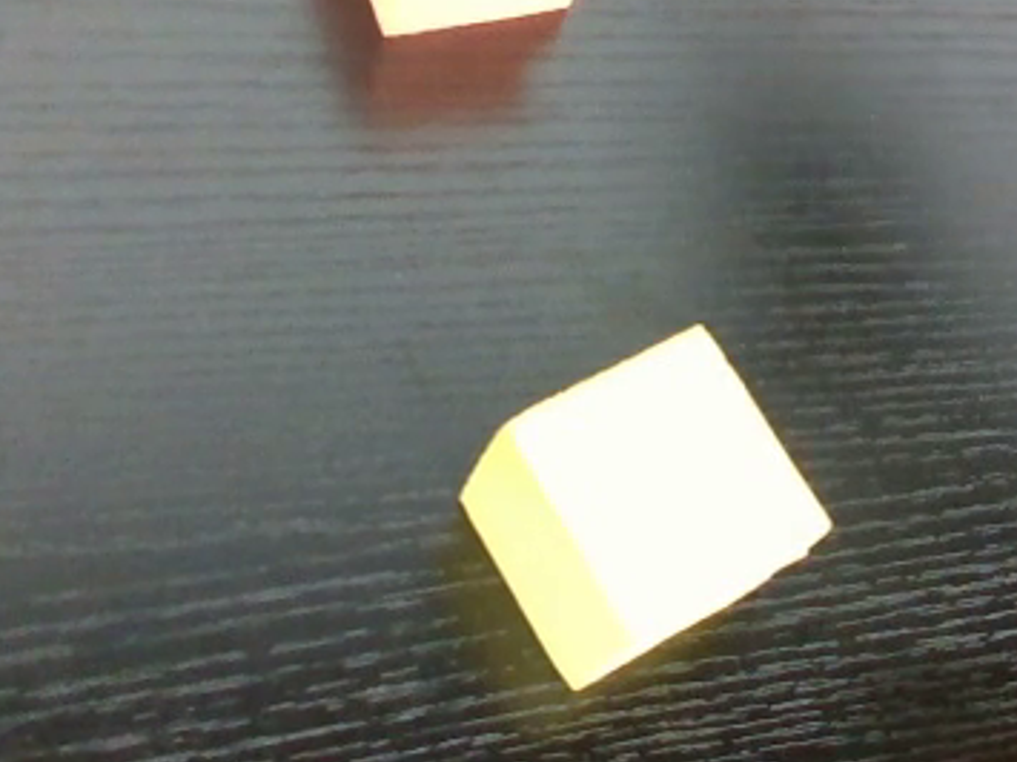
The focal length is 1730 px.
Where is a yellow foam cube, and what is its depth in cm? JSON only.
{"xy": [637, 502], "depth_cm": 24.6}
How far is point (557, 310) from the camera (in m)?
0.30
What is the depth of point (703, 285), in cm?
30.8
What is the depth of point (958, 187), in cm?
33.1
